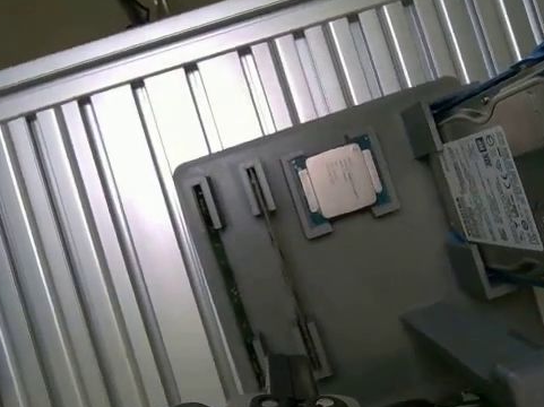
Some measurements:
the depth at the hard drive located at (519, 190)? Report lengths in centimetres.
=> Roughly 21.2 cm.
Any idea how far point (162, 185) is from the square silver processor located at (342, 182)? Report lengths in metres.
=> Somewhere around 0.124 m.
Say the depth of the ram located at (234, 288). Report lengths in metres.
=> Depth: 0.291 m.
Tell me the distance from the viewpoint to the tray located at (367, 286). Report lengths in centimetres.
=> It's roughly 30.4 cm from the lens.
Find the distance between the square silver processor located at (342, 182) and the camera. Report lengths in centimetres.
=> Approximately 29.2 cm.
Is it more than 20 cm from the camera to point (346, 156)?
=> yep
